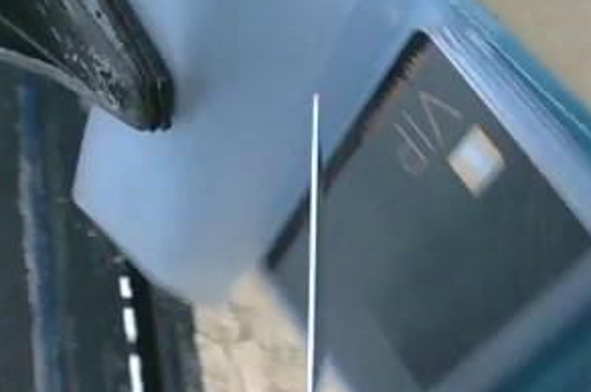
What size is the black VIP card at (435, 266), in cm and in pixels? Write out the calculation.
Actual size ~ 5.2 cm
Edge pixels: (337, 152), (494, 335)
Apparent size = sqrt((494 - 337)**2 + (335 - 152)**2) = 241 px
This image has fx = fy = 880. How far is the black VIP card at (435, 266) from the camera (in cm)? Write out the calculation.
Depth = focal length * actual size / apparent size = 880 * 5.2 / 241 = 19.0 cm
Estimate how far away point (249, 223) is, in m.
0.20
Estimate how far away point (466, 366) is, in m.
0.19
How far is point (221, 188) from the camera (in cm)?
19.2
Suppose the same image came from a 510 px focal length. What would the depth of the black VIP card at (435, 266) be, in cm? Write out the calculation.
Depth = focal length * actual size / apparent size = 510 * 5.2 / 241 = 11.0 cm
